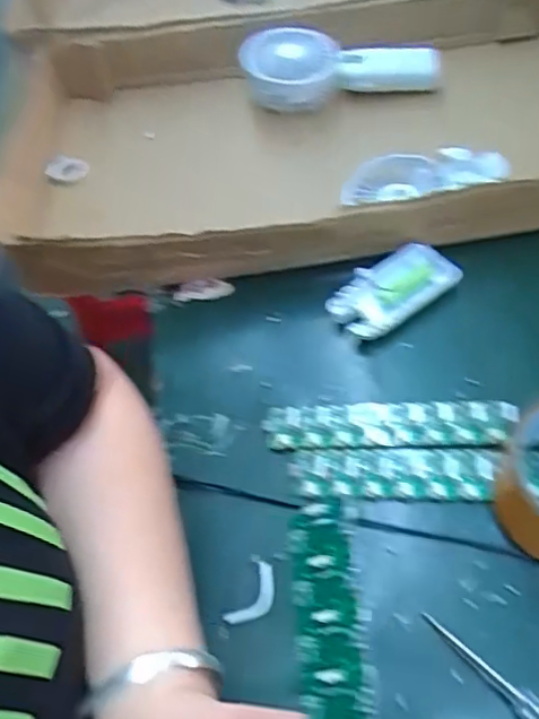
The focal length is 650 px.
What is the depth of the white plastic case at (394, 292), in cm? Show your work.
Endpoints: (339, 325), (440, 253)
True span ≈ 9.3 cm
Apparent span = √((440 − 339)² + (325 − 253)²) = 124 px
Depth = focal length × true span / apparent span = 650 × 9.3 / 124 = 48.8 cm
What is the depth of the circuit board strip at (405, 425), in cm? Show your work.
Endpoints: (262, 429), (517, 420)
True span ≈ 16.8 cm
Apparent span = √((517 − 262)² + (429 − 420)²) = 255 px
Depth = focal length × true span / apparent span = 650 × 16.8 / 255 = 42.8 cm
